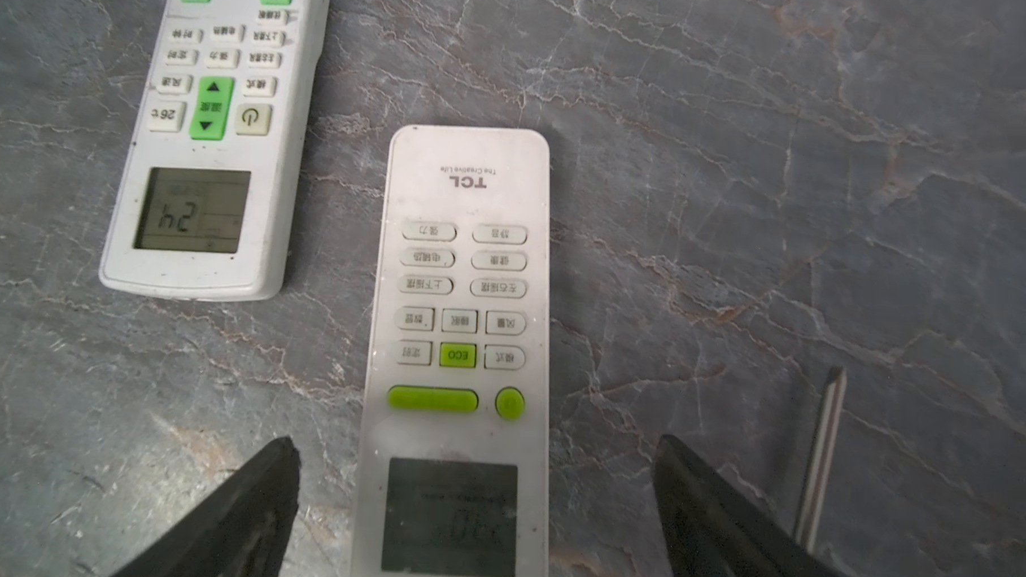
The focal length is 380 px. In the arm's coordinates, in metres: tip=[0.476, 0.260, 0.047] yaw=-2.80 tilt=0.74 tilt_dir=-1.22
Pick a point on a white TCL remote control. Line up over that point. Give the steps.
White TCL remote control: at (452, 476)
Spot straight below the gripper: (471, 448)
Error right in the image ~ -0.006 m
Error up in the image ~ -0.007 m
Image right, in the arm's axes = (cos(yaw), sin(yaw)) = (cos(-2.80), sin(-2.80)) = (-0.942, -0.335)
Image up, in the arm's axes = (-sin(yaw), cos(yaw)) = (0.335, -0.942)
Move = error right * image right + error up * image up = -0.006 * (-0.942, -0.335) + (-0.007) * (0.335, -0.942) = (0.003, 0.009) m
New position = tip + move = (0.476, 0.260) + (0.003, 0.009) = (0.479, 0.269) m
Length of the move = sqrt(0.003**2 + 0.009**2) = 0.009 m
Lined up before the move (within 0.02 m)? 0.009 < 0.02, so yes
